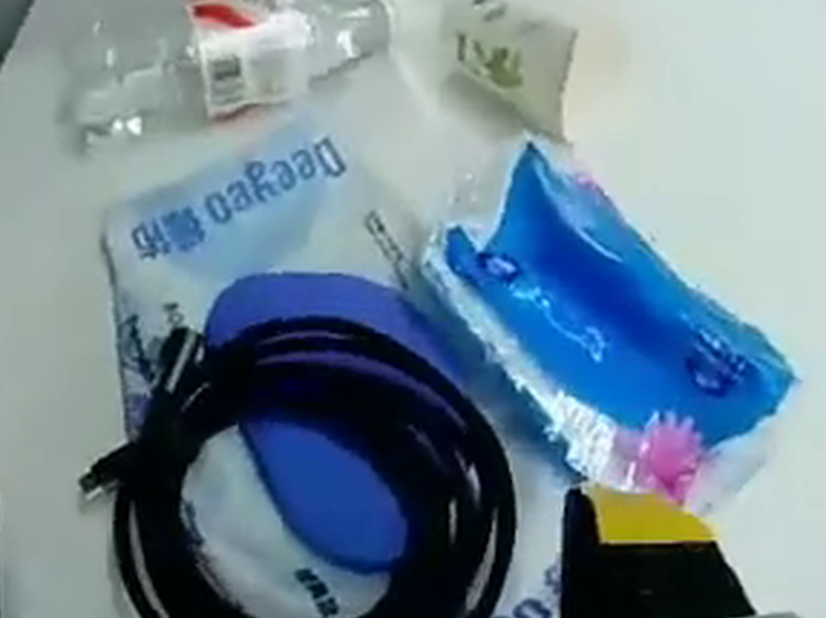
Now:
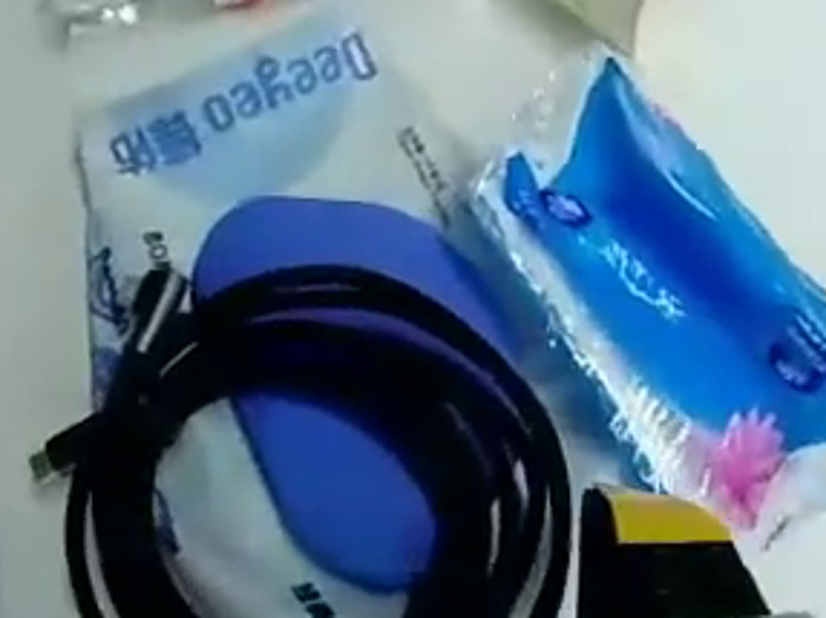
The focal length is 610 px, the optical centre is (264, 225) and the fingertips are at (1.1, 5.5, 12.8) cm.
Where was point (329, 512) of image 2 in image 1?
[323, 512]
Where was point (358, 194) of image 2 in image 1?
[332, 267]
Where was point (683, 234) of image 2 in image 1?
[598, 277]
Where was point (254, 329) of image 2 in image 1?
[257, 369]
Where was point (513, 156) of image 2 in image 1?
[452, 229]
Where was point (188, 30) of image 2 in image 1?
[187, 139]
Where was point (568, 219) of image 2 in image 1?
[503, 275]
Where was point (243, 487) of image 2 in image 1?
[252, 494]
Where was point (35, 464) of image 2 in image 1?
[84, 483]
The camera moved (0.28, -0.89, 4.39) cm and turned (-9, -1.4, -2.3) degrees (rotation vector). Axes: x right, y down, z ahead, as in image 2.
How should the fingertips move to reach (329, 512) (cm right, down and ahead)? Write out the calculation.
Same point in image 1: (323, 512)
Lens distortion: large, but it has little effect on this depth
With the camera's turn undone = (323, 512) rotated by (9, 1.4, 2.3) degrees = (325, 405)
Parallax in y = 405 - 512 = -107 px
Pixels from centre = 405 - 225 = 180 px
Depth = (focal length · move down - pixels from centre · move ahead) / parallax = (610 · (-0.89) - 180 · 4.39) / (-107) = (-542.9 - 790.2) / (-107) = -1333.1 / (-107) = 12.5 cm
Right of the camera ≈ 1.5 cm
Down from the camera ≈ 6.5 cm
Offset = (right, down, depth) - fingertips = (1.5, 6.5, 12.5) - (1.1, 5.5, 12.8) = (0.4, 1.0, -0.3) cm
Between the fingers? yes
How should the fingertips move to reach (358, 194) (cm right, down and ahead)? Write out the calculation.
Same point in image 1: (332, 267)
Lens distortion: too large to triangulate
Depth by eye ≈ 17.3 cm
Right of the camera = (x - centre x) · depth / focal length = (358 - 264) · 17.3 / 610 = 2.7 cm
Down from the camera = (y - centre y) · depth / focal length = (194 - 225) · 17.3 / 610 = -0.9 cm
Offset = (right, down, depth) - fingertips = (2.7, -0.9, 17.3) - (1.1, 5.5, 12.8) = (1.6, -6.4, 4.5) cm
Between the fingers? no
